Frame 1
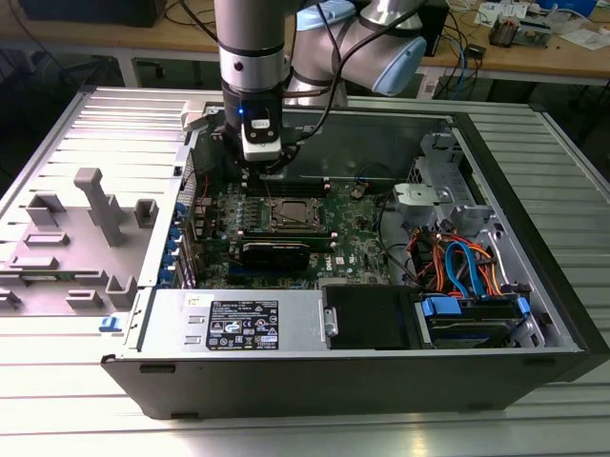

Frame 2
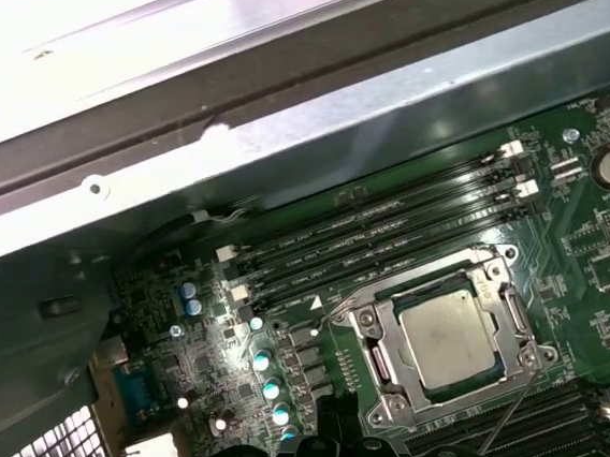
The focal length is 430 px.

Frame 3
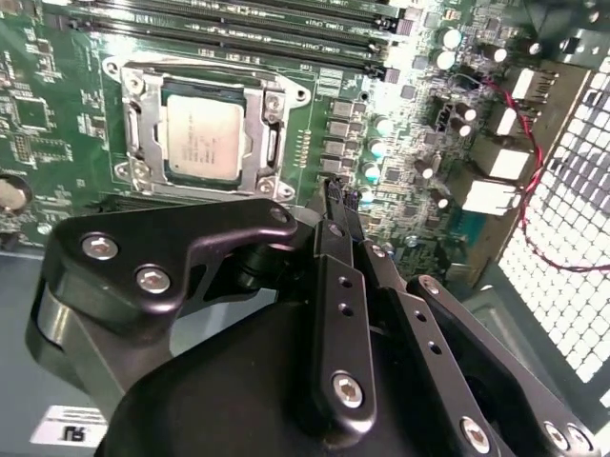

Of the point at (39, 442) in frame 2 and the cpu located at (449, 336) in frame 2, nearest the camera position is the point at (39, 442) in frame 2.
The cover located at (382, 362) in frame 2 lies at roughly 21.4cm from the camera.
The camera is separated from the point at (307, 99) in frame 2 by 7.4cm.
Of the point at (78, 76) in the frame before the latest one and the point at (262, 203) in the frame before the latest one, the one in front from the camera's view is the point at (262, 203) in the frame before the latest one.
